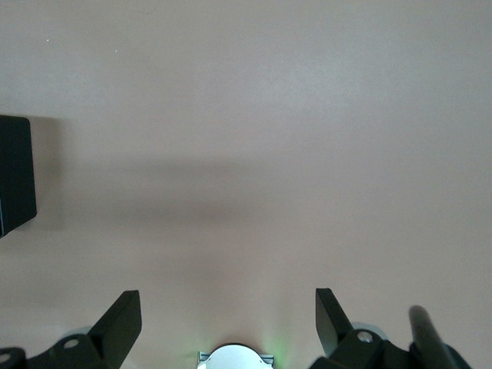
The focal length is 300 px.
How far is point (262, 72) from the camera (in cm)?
58.7
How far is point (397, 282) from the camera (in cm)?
67.3
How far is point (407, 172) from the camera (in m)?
0.616
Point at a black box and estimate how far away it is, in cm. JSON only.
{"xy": [18, 191], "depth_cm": 59.6}
